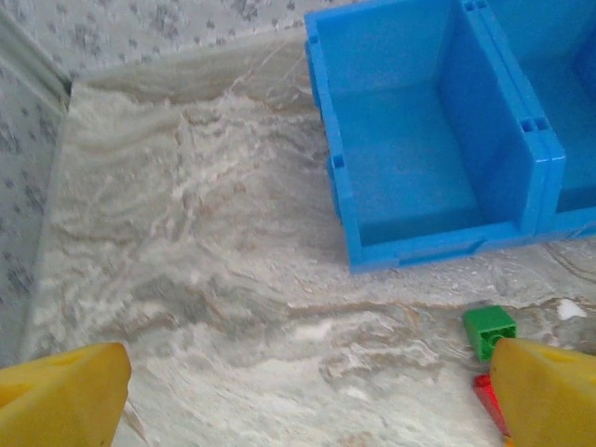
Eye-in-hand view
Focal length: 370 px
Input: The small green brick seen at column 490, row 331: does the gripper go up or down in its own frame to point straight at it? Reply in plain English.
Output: In the end effector's frame, the vertical direction toward the small green brick seen at column 490, row 331 is down.
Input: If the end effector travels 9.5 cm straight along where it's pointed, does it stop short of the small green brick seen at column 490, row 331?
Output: yes
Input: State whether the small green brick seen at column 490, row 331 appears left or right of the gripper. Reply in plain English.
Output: The side of the gripper that the small green brick seen at column 490, row 331 is on is the right.
